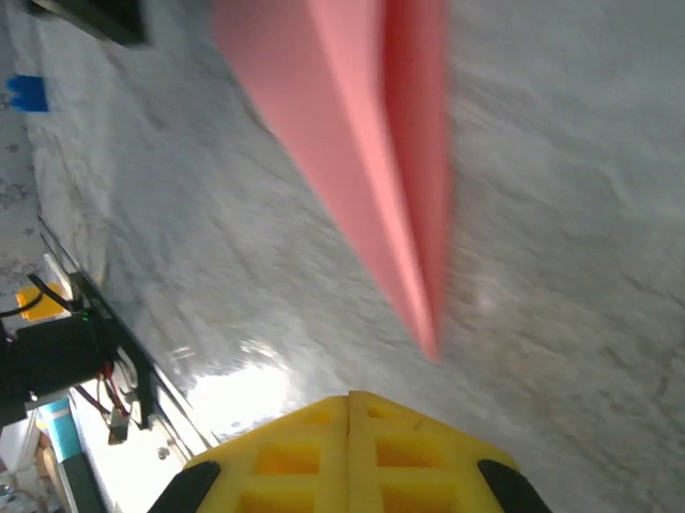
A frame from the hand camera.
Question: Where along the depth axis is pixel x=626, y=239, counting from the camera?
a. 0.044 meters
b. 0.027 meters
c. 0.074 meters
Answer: c

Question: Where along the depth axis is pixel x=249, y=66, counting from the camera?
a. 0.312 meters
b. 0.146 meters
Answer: b

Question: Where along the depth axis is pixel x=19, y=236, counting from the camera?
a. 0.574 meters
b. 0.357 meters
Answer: a

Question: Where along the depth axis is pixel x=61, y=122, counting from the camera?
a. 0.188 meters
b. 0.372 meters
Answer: b

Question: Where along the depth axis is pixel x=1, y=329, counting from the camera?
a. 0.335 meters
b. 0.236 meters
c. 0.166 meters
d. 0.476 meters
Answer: a

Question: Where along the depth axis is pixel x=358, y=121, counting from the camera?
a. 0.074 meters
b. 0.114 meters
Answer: b

